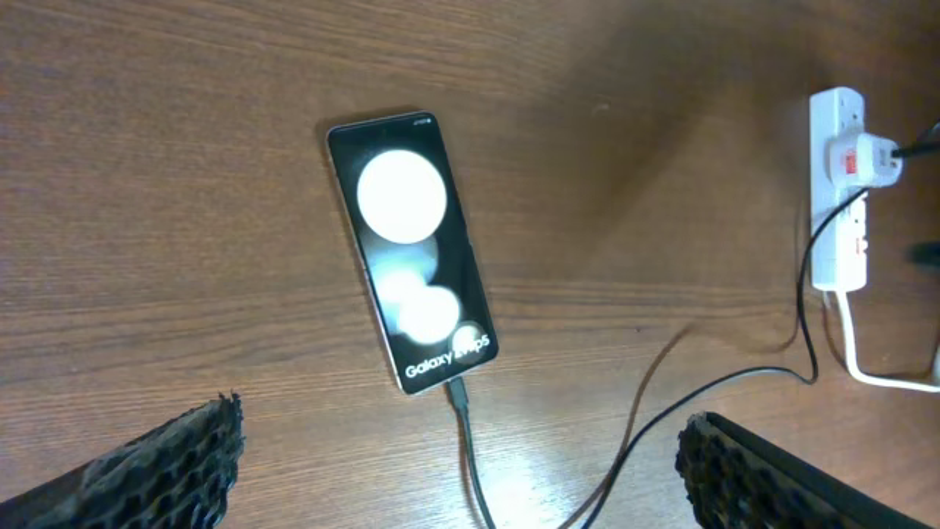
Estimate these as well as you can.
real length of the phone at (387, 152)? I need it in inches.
6.5in

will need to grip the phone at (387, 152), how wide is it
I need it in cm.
7.0cm

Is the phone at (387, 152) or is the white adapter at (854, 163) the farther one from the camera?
the white adapter

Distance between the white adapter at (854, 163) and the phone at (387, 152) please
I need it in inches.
17.6in

